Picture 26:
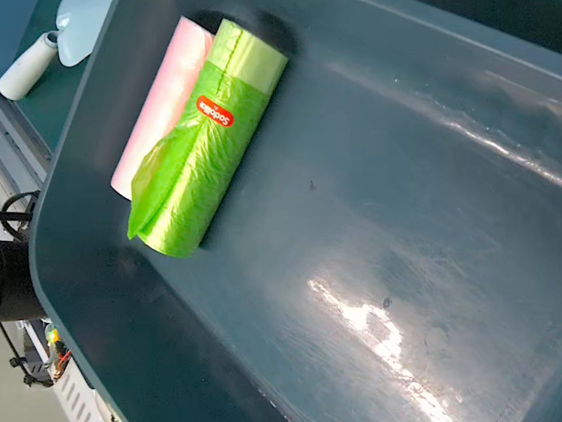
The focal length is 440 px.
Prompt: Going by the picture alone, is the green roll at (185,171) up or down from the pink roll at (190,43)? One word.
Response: down

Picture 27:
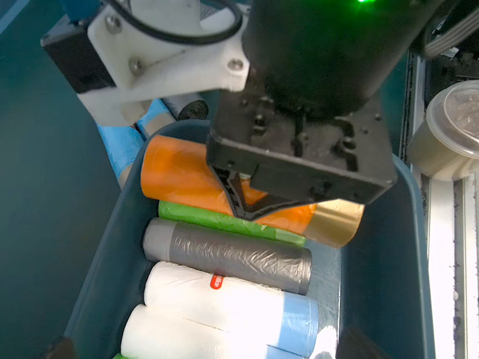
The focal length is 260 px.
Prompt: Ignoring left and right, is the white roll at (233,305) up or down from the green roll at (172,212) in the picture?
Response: down

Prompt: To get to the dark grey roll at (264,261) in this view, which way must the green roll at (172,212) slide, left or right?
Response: right

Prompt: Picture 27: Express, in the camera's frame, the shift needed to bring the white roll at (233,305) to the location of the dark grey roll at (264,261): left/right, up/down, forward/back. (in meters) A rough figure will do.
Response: 0.03 metres right, then 0.03 metres up, then 0.01 metres forward

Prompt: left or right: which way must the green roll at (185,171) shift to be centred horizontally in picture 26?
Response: right

